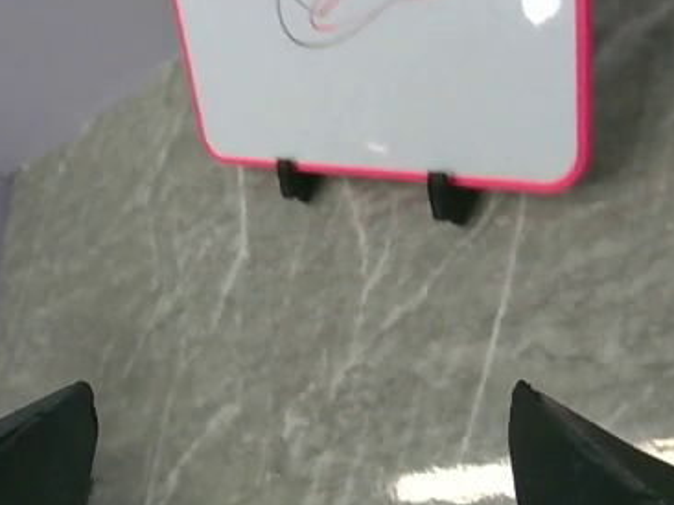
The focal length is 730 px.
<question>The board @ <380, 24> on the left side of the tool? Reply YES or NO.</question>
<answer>NO</answer>
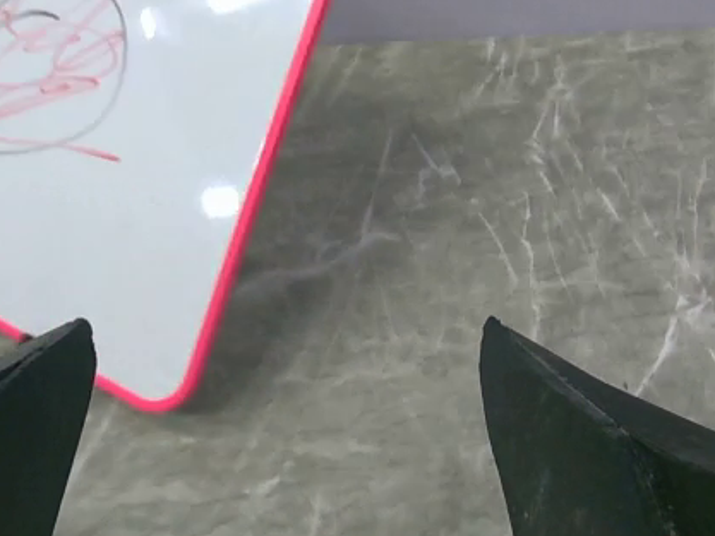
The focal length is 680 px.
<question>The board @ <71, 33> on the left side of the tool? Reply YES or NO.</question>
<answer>YES</answer>
